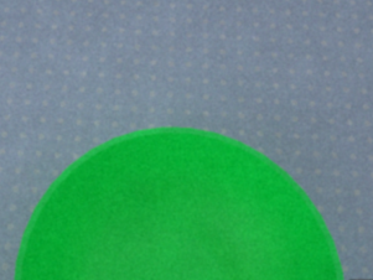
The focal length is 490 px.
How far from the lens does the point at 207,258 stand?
0.266 metres

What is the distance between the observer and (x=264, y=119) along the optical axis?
0.998 feet

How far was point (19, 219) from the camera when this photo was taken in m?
0.261

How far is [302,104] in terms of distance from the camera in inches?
12.25

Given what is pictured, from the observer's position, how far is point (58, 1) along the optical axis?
1.025 ft

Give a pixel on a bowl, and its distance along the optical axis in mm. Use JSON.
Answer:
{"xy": [177, 259], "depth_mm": 264}

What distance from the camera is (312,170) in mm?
297

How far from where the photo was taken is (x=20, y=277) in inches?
8.10

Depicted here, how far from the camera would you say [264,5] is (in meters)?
0.333
